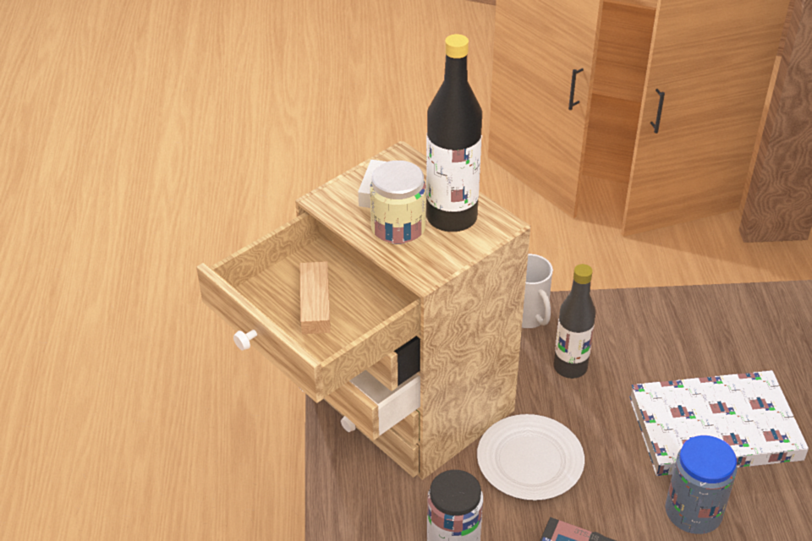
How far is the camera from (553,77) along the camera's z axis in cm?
323.7

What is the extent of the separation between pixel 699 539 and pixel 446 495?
16.43 inches

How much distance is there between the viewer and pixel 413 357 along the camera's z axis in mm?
1747

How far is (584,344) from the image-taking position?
204.7cm

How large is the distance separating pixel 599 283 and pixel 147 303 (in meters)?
1.208

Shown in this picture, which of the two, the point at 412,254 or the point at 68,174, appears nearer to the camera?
the point at 412,254

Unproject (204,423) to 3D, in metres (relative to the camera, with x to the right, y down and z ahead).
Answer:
(-0.486, 0.368, 2.918)

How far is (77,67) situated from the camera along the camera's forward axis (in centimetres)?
401.9

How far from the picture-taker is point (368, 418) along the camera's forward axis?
176.4 centimetres

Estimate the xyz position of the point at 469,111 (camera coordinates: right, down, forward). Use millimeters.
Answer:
(85, -214, 1628)

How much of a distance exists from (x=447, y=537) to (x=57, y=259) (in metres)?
1.915

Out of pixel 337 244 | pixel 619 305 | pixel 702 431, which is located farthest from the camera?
pixel 619 305

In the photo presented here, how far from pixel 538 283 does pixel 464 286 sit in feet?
1.374

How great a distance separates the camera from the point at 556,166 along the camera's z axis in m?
3.402

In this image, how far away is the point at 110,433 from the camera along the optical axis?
2.896m

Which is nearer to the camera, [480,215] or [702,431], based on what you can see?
[480,215]

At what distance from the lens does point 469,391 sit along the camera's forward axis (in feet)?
6.232
